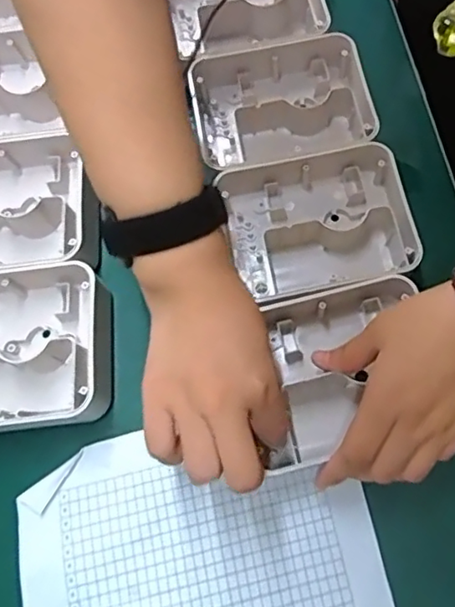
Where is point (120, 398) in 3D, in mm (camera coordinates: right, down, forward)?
(-69, 61, 403)

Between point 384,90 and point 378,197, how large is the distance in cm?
10.5

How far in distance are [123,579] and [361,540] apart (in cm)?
14.5

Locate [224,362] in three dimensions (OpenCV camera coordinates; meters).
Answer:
(-0.001, 0.030, 0.315)

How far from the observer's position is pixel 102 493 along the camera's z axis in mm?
386

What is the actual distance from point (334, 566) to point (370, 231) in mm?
218

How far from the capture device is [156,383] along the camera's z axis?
323mm

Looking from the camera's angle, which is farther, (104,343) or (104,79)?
(104,343)

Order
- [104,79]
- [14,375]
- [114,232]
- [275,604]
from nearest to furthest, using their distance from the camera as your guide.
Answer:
[104,79] < [114,232] < [275,604] < [14,375]

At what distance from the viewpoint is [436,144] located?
0.447 meters

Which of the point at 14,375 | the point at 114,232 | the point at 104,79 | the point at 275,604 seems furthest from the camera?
the point at 14,375

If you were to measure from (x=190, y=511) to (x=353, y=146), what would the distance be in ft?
0.865

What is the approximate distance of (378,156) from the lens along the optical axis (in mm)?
393

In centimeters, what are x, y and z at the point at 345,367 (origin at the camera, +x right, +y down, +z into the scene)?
(7.2, 3.8, 34.8)

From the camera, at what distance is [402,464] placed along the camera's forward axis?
32.5 cm

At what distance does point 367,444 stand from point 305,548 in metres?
0.089

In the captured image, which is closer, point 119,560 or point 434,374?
point 434,374

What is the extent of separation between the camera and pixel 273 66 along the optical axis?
0.438 m

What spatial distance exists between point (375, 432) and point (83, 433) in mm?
191

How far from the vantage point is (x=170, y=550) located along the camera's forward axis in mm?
375

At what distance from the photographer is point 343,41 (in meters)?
0.416

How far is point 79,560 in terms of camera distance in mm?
377

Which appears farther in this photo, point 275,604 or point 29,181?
point 29,181
